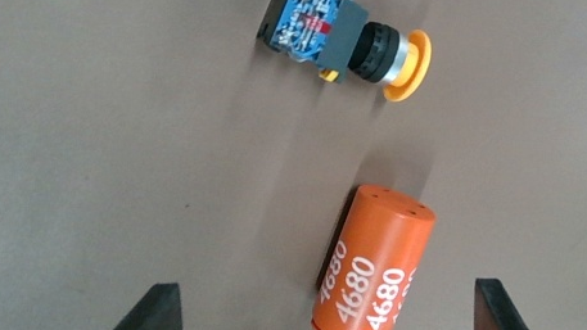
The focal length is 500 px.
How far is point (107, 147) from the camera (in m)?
0.223
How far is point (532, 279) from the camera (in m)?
0.362
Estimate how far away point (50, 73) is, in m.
0.207
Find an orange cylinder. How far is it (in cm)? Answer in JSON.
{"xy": [388, 226], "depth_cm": 25.4}
